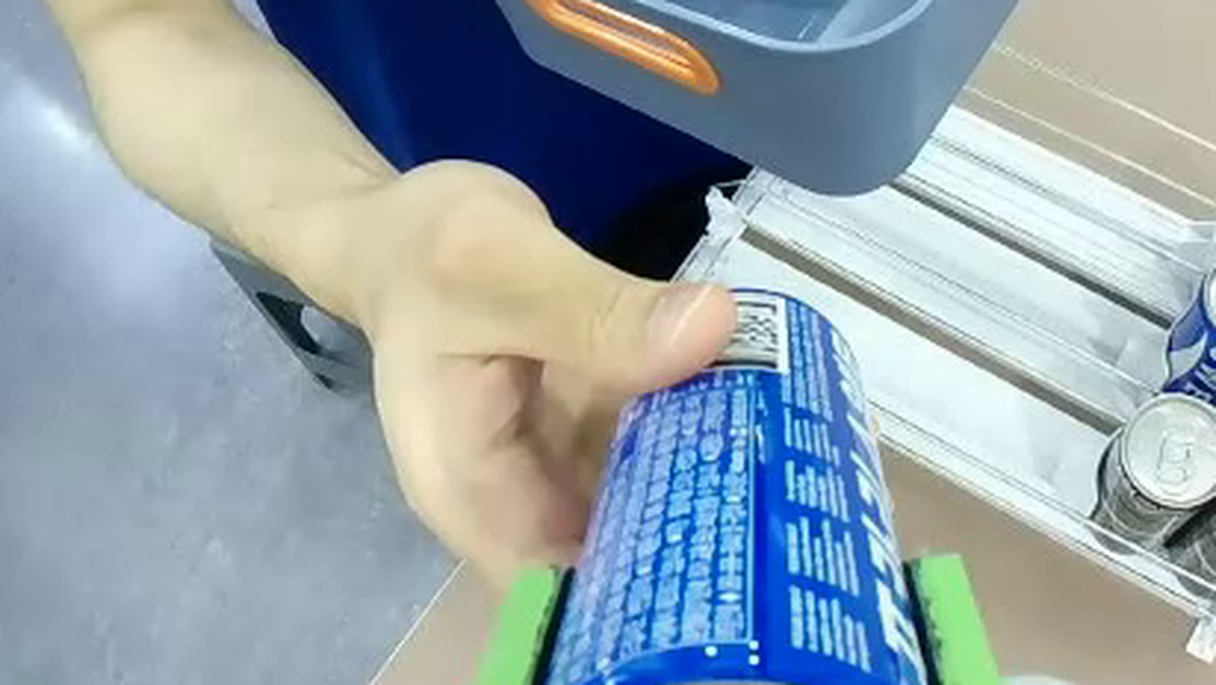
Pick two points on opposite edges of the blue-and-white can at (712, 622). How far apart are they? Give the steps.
True size ~ 4.5 cm
Edges: (553, 622), (916, 622)
Size in pixels = 916 - 553 = 363 px
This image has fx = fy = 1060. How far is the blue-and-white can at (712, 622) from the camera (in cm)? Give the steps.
Depth = focal length * true size / size in pixels = 1060 * 4.5 / 363 = 13.1 cm
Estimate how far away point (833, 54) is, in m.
0.295
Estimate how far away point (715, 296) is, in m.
0.190
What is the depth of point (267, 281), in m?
1.321
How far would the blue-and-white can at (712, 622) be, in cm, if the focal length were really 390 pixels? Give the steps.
Depth = focal length * true size / size in pixels = 390 * 4.5 / 363 = 4.8 cm
